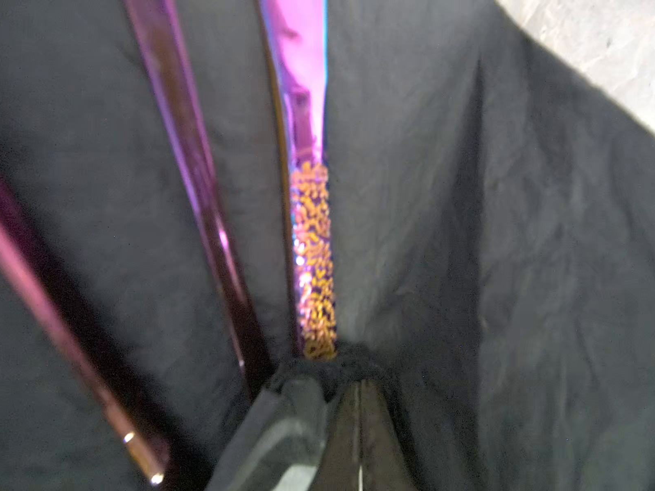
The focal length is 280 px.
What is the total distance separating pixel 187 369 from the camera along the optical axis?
2.57 inches

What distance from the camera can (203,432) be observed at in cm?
7.4

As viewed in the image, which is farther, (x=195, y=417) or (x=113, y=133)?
(x=195, y=417)

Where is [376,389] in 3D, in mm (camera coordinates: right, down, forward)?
(16, 42, 86)

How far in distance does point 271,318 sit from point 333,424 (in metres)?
0.033

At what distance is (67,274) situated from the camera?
0.049 metres

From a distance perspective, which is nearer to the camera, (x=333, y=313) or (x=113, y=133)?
(x=113, y=133)

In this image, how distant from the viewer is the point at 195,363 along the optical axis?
0.215 feet

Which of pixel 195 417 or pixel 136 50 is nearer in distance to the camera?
pixel 136 50

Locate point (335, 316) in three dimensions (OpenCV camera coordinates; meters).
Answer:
(0.003, 0.019, 0.079)

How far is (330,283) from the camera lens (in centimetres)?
7.3

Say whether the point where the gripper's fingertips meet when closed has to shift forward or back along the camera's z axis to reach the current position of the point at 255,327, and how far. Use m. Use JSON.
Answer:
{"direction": "back", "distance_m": 0.026}

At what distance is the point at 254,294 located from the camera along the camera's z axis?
0.215ft

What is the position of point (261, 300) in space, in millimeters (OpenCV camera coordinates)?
(-15, 12, 67)

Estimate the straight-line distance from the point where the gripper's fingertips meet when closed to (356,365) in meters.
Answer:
0.019

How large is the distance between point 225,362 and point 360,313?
0.038 m

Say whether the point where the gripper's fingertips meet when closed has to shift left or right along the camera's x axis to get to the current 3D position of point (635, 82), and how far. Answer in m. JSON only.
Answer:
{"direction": "right", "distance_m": 0.176}

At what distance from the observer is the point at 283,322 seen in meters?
0.072

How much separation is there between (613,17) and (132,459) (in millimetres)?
224

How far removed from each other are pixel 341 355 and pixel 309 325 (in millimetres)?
17

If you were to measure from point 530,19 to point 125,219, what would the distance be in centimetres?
11.7

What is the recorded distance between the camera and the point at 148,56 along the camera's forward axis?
44 mm

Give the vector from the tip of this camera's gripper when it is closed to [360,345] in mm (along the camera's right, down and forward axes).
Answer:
(2, -20, -8)

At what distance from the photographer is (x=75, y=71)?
0.041m

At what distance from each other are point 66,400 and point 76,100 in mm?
49
